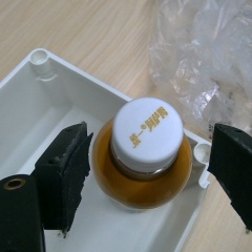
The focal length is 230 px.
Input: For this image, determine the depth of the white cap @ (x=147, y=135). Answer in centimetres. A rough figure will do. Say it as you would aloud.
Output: Nine centimetres.
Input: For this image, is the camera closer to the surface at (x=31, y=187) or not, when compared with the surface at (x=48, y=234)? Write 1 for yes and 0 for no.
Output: 1
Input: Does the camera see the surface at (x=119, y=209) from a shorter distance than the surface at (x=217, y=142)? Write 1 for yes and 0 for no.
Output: 0
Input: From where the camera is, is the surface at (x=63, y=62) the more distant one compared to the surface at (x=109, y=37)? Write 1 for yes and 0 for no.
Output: 0
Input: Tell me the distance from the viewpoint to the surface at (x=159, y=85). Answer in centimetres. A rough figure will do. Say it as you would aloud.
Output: Twenty-seven centimetres.
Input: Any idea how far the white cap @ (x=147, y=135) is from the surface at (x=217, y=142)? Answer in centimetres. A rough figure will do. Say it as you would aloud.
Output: Three centimetres.
